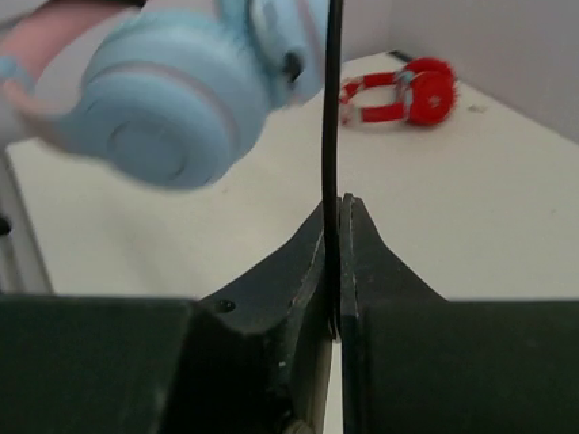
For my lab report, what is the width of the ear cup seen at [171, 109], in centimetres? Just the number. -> 7.6
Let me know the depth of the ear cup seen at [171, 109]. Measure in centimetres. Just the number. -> 20.9
